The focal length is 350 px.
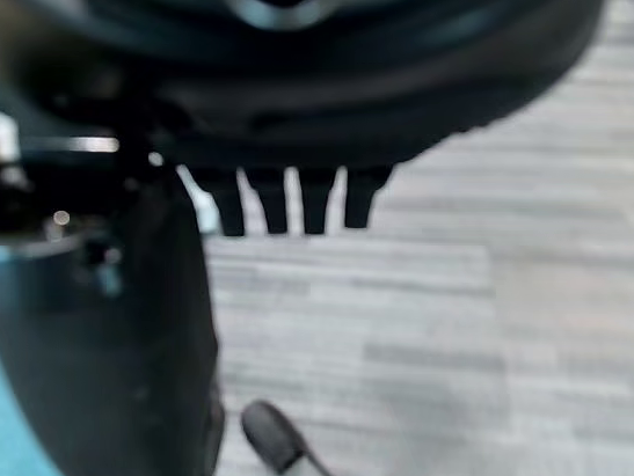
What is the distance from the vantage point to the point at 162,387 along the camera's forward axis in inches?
2.90

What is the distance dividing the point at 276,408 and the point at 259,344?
0.115 metres

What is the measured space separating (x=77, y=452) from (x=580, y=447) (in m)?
0.695

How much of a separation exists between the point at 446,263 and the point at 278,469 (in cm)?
46.7

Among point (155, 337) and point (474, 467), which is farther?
point (474, 467)

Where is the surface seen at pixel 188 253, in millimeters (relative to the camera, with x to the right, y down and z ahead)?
(-27, 3, 73)

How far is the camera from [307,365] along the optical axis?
0.624 m

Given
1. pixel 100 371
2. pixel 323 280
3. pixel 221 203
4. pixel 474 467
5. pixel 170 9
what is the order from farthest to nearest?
pixel 323 280 → pixel 474 467 → pixel 221 203 → pixel 100 371 → pixel 170 9

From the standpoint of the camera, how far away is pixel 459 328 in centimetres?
63.2

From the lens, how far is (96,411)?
7.0 cm

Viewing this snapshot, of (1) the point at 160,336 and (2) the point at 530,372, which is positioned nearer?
(1) the point at 160,336

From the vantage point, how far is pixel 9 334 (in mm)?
58

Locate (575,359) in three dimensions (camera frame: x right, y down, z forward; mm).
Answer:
(432, 204, 592)

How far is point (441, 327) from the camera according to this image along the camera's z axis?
0.635 meters

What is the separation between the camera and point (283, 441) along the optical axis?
53.9 cm

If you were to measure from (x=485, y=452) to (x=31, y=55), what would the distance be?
677mm

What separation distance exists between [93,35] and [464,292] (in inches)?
27.66

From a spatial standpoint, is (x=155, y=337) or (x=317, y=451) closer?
(x=155, y=337)

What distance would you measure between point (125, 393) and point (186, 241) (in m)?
0.033

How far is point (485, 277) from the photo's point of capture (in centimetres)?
67.6

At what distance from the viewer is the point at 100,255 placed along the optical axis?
55 millimetres

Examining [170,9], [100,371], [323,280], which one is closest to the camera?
[170,9]

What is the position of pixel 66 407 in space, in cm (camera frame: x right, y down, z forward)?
(-5.0, 3.4, 6.9)
